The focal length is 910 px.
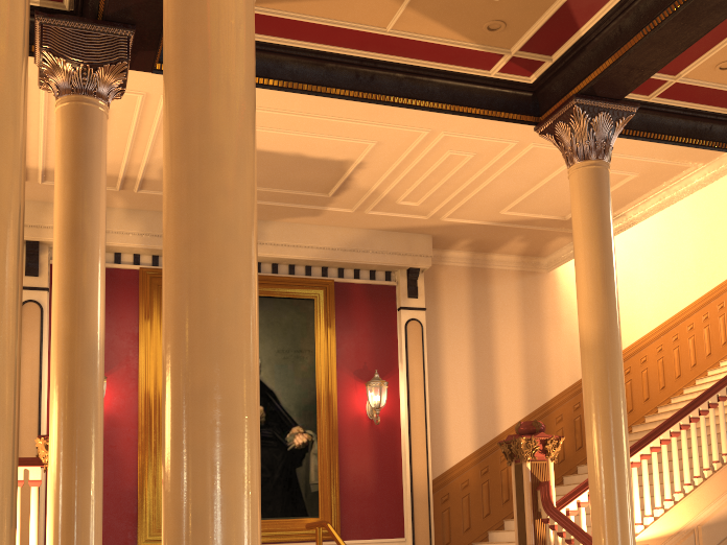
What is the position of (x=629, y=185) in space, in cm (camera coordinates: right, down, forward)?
(319, -103, 1116)

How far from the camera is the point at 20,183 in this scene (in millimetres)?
2452

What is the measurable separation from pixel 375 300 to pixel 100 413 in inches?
261

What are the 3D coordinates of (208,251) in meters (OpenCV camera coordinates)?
(-0.55, -0.07, 3.29)

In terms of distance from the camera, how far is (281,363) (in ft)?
38.5

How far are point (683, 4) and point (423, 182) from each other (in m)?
4.38

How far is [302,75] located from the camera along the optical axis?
25.6 ft

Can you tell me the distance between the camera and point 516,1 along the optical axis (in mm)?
7241

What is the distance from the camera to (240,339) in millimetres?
3243

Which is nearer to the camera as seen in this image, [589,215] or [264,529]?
[589,215]

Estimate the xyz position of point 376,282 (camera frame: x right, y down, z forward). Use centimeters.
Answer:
(19, 15, 1251)

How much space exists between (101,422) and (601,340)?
4.09 meters

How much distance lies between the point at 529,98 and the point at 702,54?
4.88 feet

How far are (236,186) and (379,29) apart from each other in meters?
4.44

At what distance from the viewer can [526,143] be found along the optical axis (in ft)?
32.6

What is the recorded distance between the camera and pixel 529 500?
8354 millimetres

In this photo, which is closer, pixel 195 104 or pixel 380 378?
pixel 195 104

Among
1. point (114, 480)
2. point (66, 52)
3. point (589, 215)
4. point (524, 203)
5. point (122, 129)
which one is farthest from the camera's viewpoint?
point (524, 203)

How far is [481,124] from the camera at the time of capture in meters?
9.46

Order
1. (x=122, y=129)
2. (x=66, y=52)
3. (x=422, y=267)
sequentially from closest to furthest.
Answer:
(x=66, y=52) → (x=122, y=129) → (x=422, y=267)

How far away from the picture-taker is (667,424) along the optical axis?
9.22 meters

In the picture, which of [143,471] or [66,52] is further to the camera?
[143,471]

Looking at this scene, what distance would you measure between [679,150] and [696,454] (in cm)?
336
